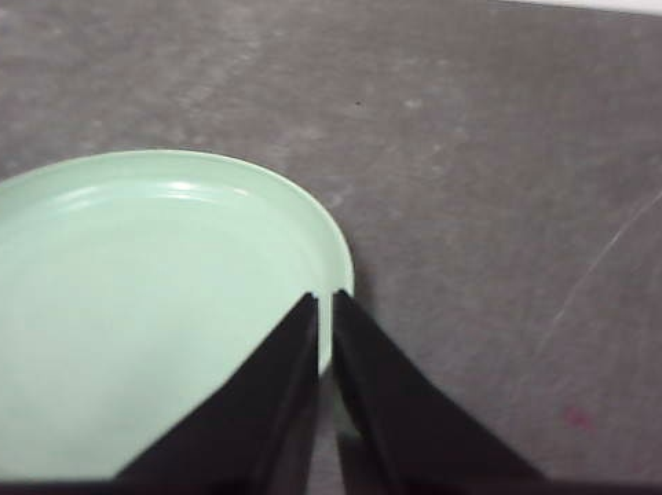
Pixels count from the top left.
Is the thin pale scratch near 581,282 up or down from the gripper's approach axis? down
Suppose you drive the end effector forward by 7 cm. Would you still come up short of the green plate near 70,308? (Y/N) Y.
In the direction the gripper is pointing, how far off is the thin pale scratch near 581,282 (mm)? 162
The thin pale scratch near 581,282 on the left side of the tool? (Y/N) N.
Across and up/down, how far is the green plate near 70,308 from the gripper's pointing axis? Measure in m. 0.114 to the left, 0.091 down
